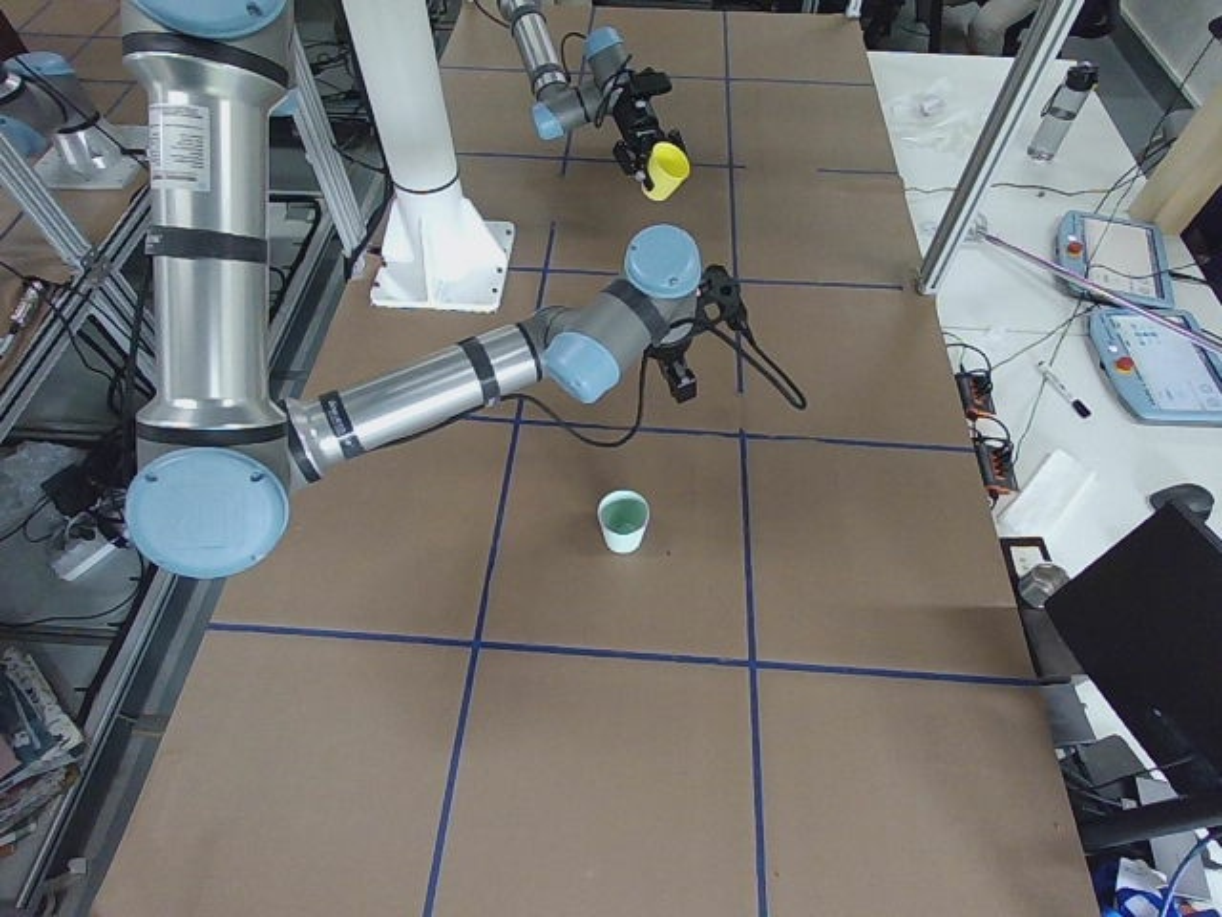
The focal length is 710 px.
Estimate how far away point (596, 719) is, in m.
0.962
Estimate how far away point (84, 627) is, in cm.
178.5
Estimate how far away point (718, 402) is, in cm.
127.9
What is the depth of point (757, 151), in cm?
172.7
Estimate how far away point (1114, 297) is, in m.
1.540
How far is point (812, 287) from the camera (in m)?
1.455
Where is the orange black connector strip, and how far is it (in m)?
(997, 459), 1.284 m
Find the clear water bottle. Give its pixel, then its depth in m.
(1058, 111), 1.825 m
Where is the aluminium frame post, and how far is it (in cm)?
(1045, 29), 101.9 cm
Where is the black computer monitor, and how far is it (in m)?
(1156, 600), 0.806 m
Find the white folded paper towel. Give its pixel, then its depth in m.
(1060, 484), 1.281 m
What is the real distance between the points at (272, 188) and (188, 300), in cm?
12.1
